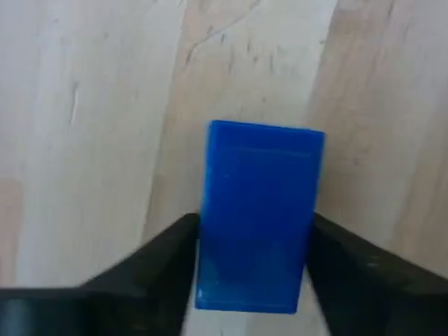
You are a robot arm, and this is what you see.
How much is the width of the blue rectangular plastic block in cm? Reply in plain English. 3.4 cm or so.
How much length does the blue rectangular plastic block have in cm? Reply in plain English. It measures roughly 5.8 cm.
